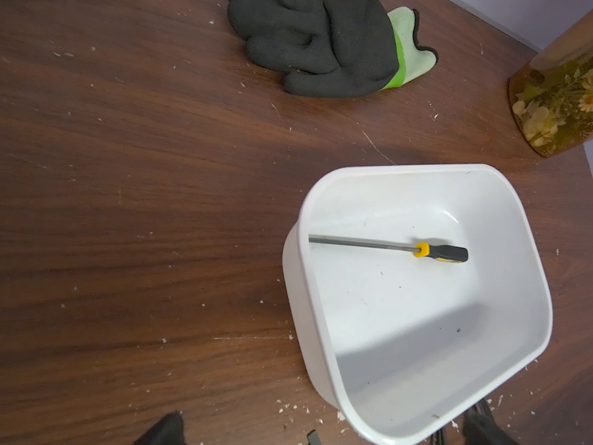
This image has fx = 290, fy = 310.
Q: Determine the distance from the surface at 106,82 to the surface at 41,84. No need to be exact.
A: ~3 centimeters
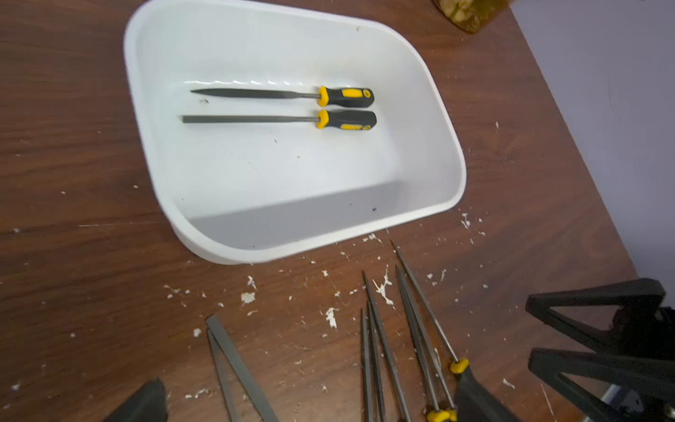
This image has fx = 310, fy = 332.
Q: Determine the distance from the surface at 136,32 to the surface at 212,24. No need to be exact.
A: ~6 centimeters
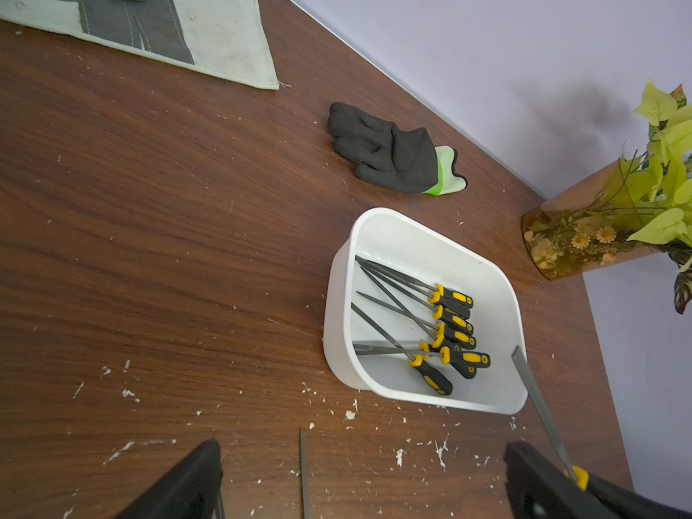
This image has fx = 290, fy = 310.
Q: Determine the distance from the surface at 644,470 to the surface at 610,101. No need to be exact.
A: ~65 centimeters
